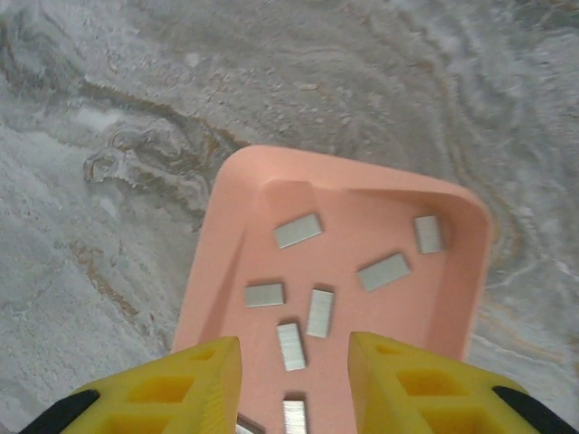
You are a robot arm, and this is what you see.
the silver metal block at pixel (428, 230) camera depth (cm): 19.1
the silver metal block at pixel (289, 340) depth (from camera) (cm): 20.2
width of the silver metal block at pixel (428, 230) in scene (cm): 1.3
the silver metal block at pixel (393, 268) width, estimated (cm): 1.2
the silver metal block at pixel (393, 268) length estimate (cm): 2.6
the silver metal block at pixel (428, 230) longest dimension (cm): 2.0
